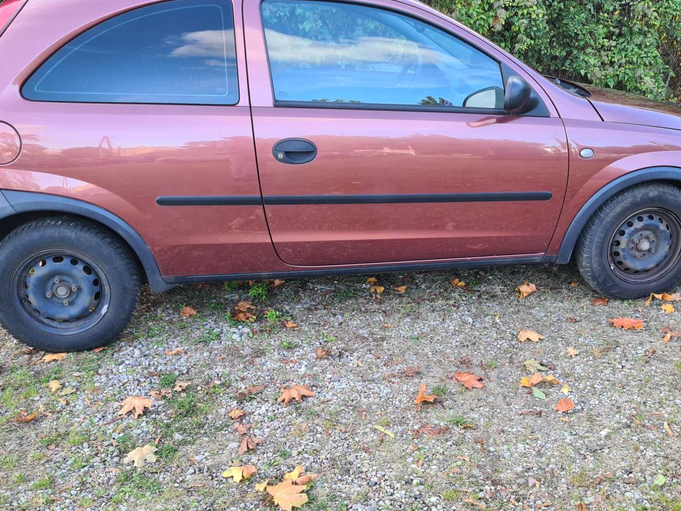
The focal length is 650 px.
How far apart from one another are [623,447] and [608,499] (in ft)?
1.16

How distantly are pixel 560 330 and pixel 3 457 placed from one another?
295cm

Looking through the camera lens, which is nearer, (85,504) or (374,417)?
(85,504)

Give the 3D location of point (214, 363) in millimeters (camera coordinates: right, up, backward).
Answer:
(-689, -587, -3522)

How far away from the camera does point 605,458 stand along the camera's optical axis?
108 inches

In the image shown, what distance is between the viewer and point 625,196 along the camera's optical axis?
3796 millimetres

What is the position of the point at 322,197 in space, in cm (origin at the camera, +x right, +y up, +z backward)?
(-10, 31, -347)

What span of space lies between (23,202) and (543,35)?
5424 mm

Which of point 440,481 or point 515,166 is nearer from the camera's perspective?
point 440,481

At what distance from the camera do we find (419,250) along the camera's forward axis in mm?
3744

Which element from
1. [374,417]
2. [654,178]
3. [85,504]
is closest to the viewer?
[85,504]

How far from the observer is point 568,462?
2734mm

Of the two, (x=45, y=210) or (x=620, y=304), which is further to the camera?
(x=620, y=304)

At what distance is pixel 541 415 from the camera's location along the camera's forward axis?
3.04 metres

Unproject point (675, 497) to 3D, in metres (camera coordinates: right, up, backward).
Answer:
(1.31, -0.95, -2.53)

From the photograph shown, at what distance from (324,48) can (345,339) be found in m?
1.59

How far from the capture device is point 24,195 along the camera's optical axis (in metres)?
3.24

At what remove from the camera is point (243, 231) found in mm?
3490

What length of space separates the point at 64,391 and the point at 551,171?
285 cm

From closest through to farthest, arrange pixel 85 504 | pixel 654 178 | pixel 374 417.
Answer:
1. pixel 85 504
2. pixel 374 417
3. pixel 654 178

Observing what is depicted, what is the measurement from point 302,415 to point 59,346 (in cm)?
147

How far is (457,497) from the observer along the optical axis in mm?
2568

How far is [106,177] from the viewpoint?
3.27 m
